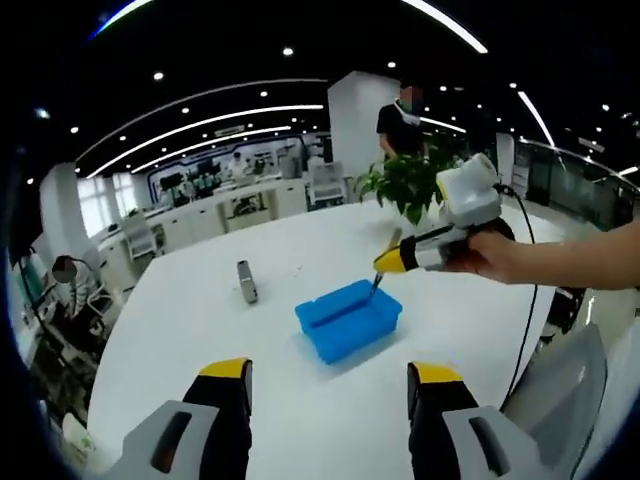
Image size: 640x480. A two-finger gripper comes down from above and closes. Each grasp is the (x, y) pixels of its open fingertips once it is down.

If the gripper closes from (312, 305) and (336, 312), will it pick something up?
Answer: Yes

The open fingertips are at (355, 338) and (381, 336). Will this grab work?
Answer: No

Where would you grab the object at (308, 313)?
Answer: [[302, 346], [320, 337]]

